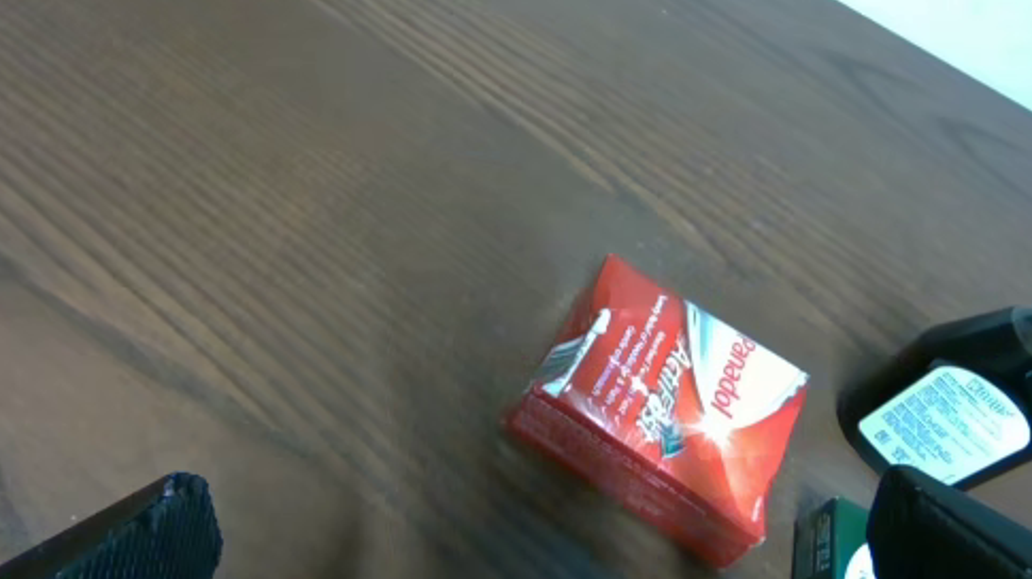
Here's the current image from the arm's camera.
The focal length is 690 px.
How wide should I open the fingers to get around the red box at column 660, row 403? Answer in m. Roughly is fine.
Approximately 0.08 m.

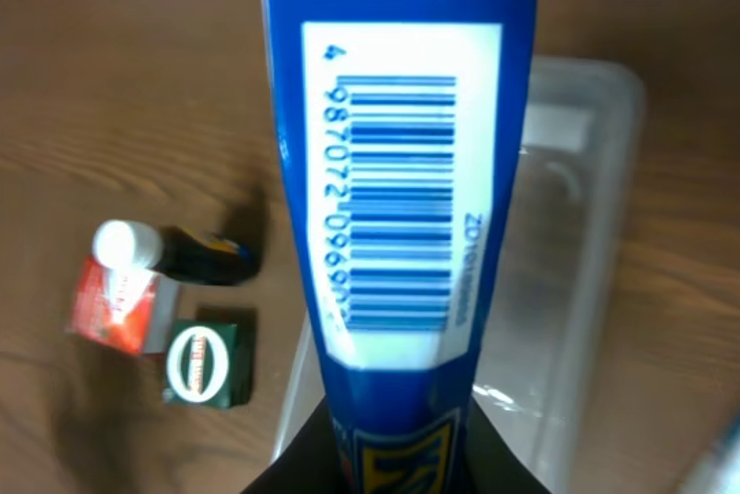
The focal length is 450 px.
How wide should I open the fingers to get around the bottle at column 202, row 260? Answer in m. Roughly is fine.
Approximately 0.03 m.

